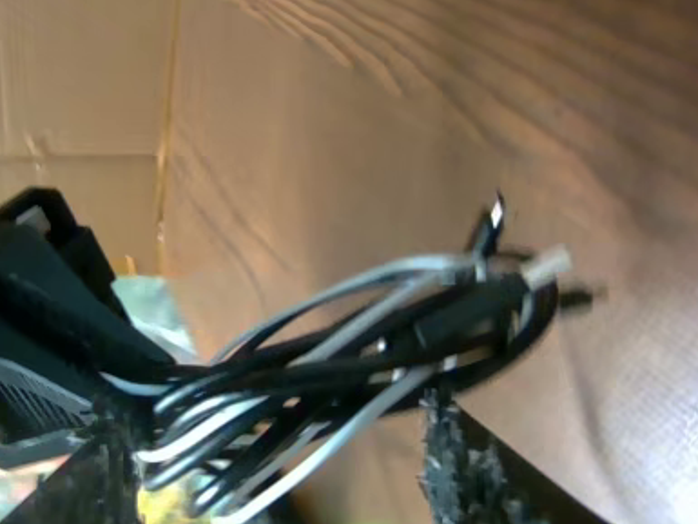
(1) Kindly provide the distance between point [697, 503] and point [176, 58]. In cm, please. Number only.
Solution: 72.7
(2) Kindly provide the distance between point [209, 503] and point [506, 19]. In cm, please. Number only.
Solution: 24.9
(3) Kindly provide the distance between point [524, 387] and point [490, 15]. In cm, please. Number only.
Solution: 18.0
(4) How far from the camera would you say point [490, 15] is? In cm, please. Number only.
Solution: 29.4
